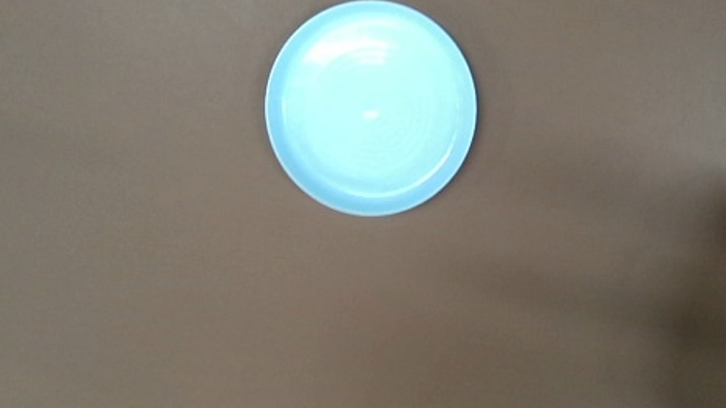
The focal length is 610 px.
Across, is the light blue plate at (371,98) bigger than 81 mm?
yes

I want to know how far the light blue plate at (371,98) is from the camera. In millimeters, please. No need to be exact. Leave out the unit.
538

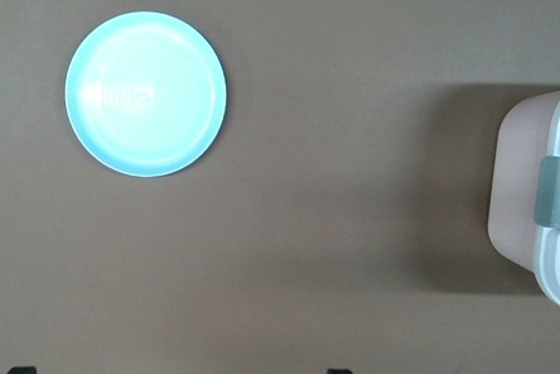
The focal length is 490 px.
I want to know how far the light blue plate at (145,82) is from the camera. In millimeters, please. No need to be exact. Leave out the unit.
570

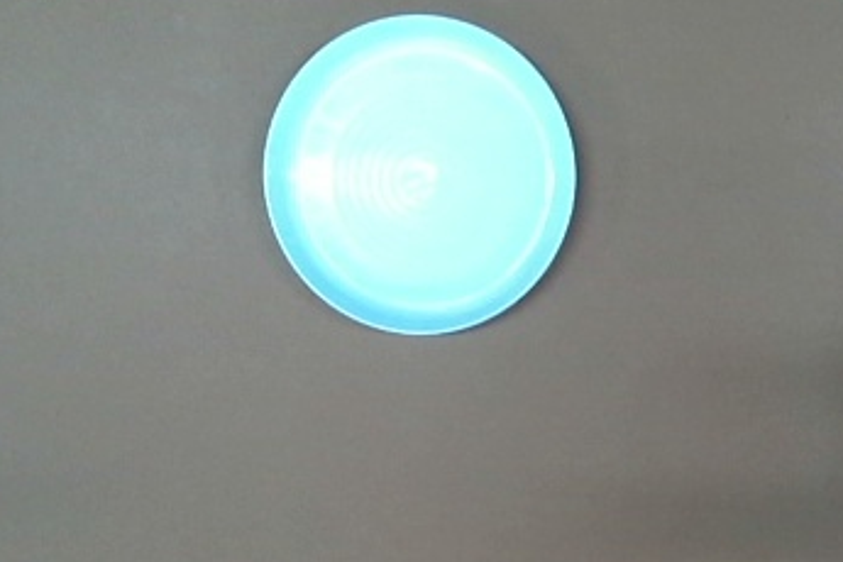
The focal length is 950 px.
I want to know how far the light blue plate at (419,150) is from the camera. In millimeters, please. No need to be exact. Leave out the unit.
569

